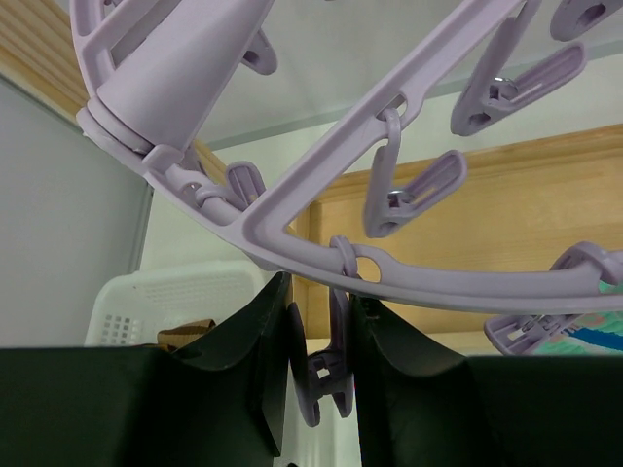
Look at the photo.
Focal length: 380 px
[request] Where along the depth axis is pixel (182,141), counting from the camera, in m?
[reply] Looks like 0.118 meters.
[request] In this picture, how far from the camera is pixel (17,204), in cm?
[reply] It's about 55.9 centimeters away.
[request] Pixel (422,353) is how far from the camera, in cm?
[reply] Looks like 7.4 centimeters.
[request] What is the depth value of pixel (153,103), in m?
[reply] Close to 0.108 meters.
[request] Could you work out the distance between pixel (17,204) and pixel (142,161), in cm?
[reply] Straight line: 59.6 centimeters.
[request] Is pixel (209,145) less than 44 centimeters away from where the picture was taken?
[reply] No.
